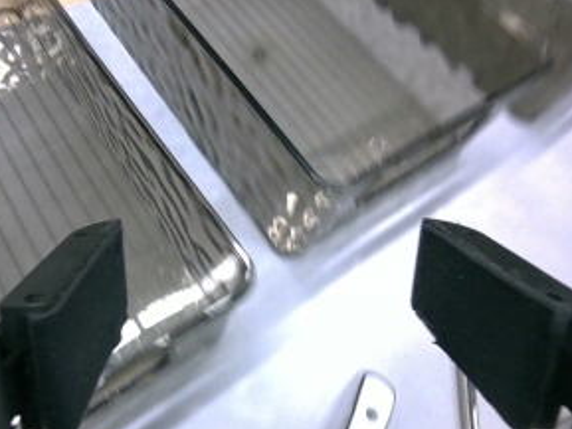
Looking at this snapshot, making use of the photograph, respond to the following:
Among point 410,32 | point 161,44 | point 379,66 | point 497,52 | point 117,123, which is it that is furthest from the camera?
point 379,66

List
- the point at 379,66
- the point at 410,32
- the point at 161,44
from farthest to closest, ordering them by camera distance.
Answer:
1. the point at 379,66
2. the point at 410,32
3. the point at 161,44

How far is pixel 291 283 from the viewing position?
0.226m

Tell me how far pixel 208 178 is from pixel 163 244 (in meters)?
0.048

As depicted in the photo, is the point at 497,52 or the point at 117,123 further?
the point at 497,52

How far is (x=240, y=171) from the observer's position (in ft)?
0.715

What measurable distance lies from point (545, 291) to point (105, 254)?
0.252 feet

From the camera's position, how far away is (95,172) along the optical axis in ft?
0.738

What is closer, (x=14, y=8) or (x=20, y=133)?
(x=20, y=133)

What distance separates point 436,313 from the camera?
0.095 metres

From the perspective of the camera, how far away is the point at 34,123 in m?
0.230

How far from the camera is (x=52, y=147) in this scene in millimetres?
226

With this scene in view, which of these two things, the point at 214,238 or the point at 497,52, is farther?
the point at 497,52

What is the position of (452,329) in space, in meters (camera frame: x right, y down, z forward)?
(0.033, 0.023, 0.091)

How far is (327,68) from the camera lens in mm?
301

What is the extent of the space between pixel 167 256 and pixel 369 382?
11.5 cm

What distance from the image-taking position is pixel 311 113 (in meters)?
0.279

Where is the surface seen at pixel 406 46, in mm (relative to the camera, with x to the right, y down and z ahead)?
(77, -109, 289)

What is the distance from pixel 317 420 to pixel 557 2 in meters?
0.265

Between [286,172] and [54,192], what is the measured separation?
12.7 centimetres

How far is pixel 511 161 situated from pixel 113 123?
252mm

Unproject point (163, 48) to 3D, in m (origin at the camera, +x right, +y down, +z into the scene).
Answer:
(-0.066, -0.089, 0.223)

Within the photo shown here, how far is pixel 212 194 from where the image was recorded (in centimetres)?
23.8
